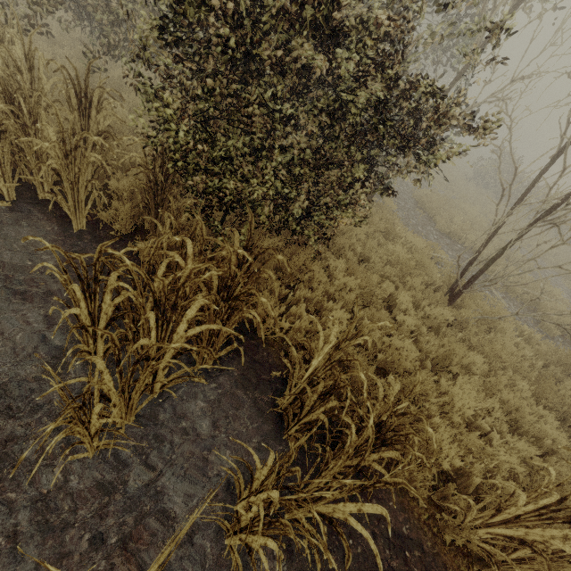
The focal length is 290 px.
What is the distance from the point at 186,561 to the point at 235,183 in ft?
13.0

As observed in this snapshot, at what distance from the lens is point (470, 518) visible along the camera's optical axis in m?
3.04

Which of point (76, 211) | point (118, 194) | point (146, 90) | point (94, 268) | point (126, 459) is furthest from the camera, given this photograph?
point (118, 194)

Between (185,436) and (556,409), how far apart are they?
7.11 metres

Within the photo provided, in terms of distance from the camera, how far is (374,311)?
201 inches

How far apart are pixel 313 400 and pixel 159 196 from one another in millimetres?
3500

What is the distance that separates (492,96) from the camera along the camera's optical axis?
291 inches

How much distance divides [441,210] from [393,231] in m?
7.38

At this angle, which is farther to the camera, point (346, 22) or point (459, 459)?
point (459, 459)

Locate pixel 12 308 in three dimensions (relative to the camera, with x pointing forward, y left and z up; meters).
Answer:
(3.19, 3.05, -0.25)

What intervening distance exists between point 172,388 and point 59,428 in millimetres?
1026

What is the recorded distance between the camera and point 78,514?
7.60ft

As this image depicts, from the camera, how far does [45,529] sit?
2197mm

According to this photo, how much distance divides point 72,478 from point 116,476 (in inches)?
13.1

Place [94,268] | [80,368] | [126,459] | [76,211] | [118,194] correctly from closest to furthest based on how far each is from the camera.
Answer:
[94,268] → [126,459] → [80,368] → [76,211] → [118,194]

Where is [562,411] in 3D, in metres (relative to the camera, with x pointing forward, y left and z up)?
(5.54, -5.37, -2.45)

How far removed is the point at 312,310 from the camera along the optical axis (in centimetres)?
506

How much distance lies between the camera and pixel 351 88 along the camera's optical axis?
10.9 ft

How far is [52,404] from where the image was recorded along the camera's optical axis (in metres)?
2.74

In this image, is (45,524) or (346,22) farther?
(346,22)

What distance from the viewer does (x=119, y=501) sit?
246cm

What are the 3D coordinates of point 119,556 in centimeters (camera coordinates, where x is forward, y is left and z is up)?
(225, 130, -213)

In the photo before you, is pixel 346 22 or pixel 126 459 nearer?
pixel 126 459
